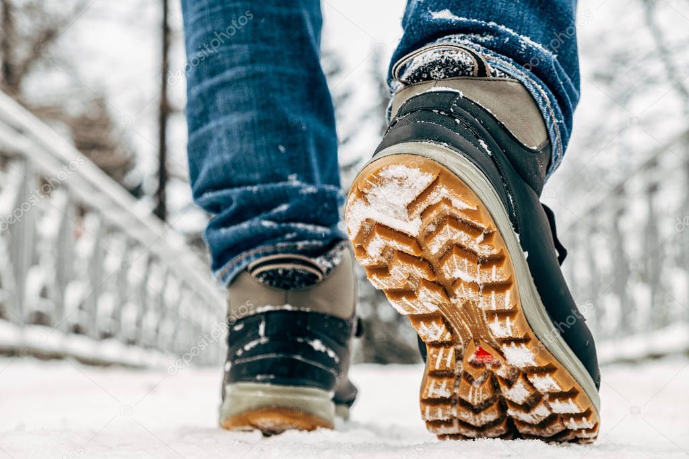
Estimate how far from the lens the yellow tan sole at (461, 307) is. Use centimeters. About 69.8 cm.
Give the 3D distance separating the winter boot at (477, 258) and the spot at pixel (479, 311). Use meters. About 0.043 m.
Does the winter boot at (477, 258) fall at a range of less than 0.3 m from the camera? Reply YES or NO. NO.
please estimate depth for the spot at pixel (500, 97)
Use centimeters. About 72.1 cm.
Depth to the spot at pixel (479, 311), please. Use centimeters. About 69.4 cm.
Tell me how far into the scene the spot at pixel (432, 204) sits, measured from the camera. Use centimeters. About 66.6 cm.
